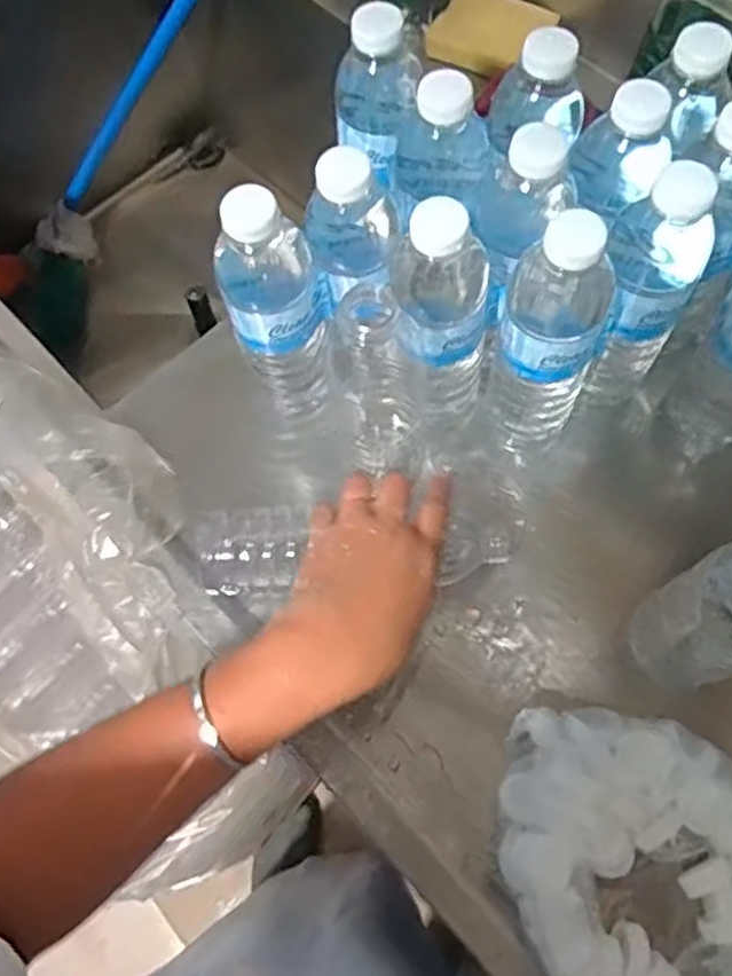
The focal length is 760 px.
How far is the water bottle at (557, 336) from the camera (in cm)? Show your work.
Edge pixels: (581, 207), (516, 464)
Physical size ≈ 16.9 cm
Size in the image = √((581 − 516)² + (464 − 207)²) = 265 px
Depth = focal length × physical size ÷ size in the image = 760 × 16.9 ÷ 265 = 48.5 cm
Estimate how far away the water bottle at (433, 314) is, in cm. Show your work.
Edge pixels: (439, 196), (439, 432)
Physical size ≈ 15.2 cm
Size in the image = 432 − 196 = 236 px
Depth = focal length × physical size ÷ size in the image = 760 × 15.2 ÷ 236 = 48.9 cm
